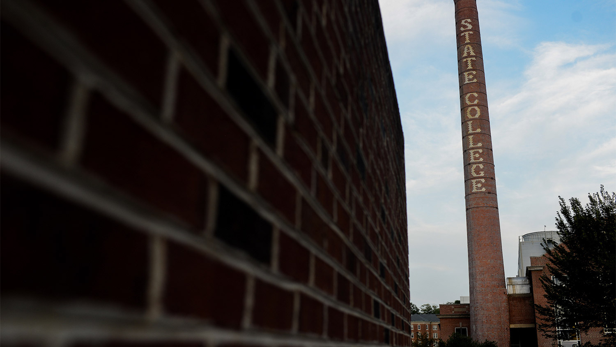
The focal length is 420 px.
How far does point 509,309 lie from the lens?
2128 cm

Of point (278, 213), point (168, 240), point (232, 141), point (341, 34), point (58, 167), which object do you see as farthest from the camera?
point (341, 34)

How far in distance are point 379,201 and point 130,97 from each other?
1.77m

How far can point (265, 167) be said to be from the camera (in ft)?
2.15

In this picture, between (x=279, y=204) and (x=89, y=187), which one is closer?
(x=89, y=187)

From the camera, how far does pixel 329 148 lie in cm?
106

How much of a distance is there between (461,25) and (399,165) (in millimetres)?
25000

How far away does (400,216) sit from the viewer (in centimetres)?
323

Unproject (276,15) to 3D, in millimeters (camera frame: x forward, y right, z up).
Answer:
(737, -56, 278)

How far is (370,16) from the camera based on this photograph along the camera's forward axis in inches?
80.7

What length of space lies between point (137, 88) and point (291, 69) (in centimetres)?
46

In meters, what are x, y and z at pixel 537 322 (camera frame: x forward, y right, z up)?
(20.14, 11.11, -7.19)

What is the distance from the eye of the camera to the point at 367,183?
67.4 inches

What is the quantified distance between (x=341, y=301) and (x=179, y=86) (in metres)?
0.82

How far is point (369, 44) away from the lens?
197 centimetres

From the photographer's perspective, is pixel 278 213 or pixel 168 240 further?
pixel 278 213

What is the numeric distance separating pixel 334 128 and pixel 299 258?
18.5 inches

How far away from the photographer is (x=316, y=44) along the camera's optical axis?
0.99 m

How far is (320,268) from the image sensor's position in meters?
0.92

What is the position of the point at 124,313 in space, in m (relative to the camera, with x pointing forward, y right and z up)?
(0.34, -0.15, -0.11)

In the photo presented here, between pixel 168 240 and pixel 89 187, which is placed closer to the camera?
pixel 89 187

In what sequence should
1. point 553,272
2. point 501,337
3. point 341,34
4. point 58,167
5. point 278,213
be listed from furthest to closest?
point 501,337
point 553,272
point 341,34
point 278,213
point 58,167

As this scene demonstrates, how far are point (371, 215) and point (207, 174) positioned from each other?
1361 millimetres
